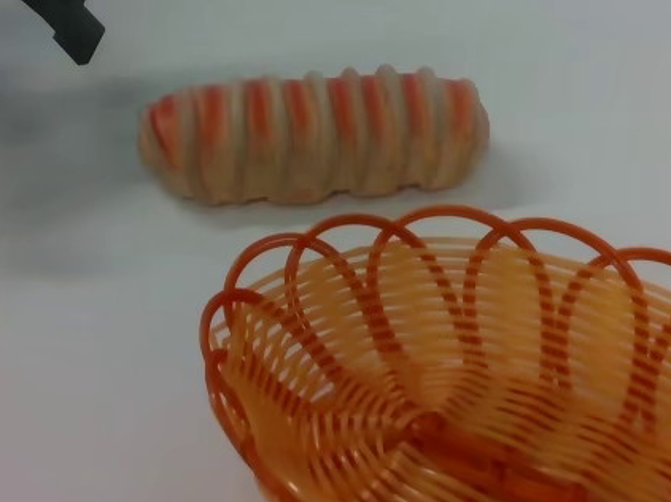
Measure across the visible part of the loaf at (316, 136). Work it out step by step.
Actual size ≈ 14.9 cm
Edges: (141, 154), (489, 120)
Size in pixels = √((489 - 141)² + (154 - 120)²) = 350 px
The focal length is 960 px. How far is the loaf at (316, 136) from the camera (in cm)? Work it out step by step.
Distance from the camera = focal length × actual size / size in pixels = 960 × 14.9 / 350 = 40.9 cm
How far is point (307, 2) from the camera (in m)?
0.598
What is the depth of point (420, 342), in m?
0.325
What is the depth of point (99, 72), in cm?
51.8
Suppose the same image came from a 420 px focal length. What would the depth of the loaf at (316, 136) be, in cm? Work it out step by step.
Distance from the camera = focal length × actual size / size in pixels = 420 × 14.9 / 350 = 17.9 cm
